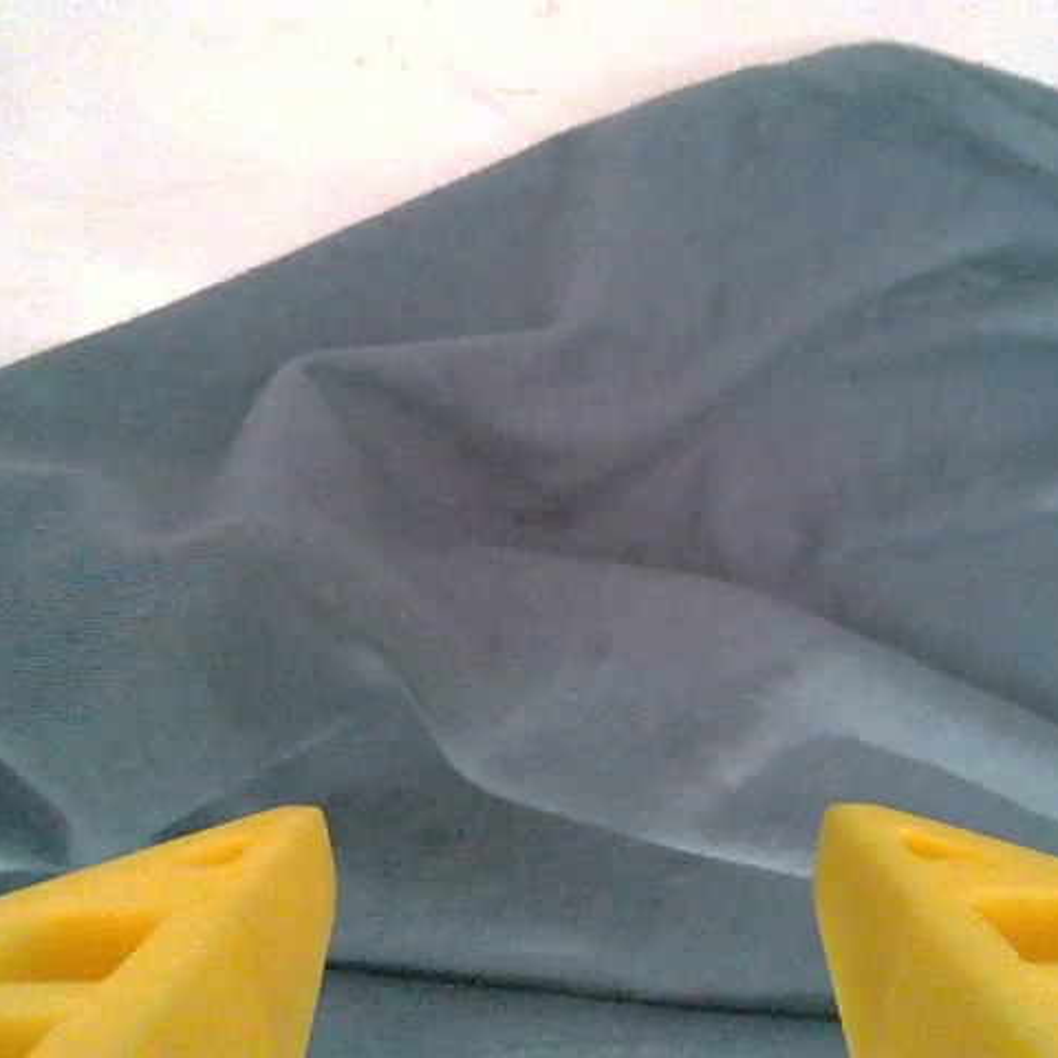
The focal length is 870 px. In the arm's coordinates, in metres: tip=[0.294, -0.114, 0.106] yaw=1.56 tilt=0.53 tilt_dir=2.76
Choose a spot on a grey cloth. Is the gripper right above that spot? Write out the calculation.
Grey cloth: at (768, 452)
Where the gripper would land: (490, 720)
Gap right in the image ≈ 0.062 m
Gap up in the image ≈ 0.056 m
Image right, in the arm's axes = (cos(yaw), sin(yaw)) = (cos(1.56), sin(1.56)) = (0.011, 1.000)
Image up, in the arm's axes = (-sin(yaw), cos(yaw)) = (-1.000, 0.011)
Move = gap right × image right + gap up × image up = 0.062 × (0.011, 1.000) + 0.056 × (-1.000, 0.011) = (-0.055, 0.063) m
Target = tip + move = (0.294, -0.114) + (-0.055, 0.063) = (0.239, -0.051) m
Length of the move = √((-0.055)² + 0.063²) = 0.084 m
Lined up (within 0.02 m)? 0.084 ≥ 0.02, so no
